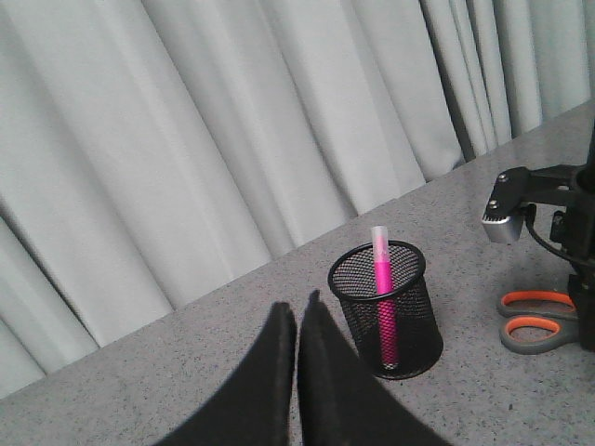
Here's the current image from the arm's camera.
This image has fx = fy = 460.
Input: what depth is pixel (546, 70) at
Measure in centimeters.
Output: 80.9 centimeters
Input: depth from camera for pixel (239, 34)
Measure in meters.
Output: 0.576 meters
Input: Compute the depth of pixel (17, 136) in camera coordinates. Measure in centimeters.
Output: 51.8 centimeters
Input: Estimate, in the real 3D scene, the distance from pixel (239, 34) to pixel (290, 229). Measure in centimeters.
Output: 28.5 centimeters
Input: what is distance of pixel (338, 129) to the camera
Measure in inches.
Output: 26.7 inches
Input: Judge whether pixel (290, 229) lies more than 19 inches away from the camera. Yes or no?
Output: Yes
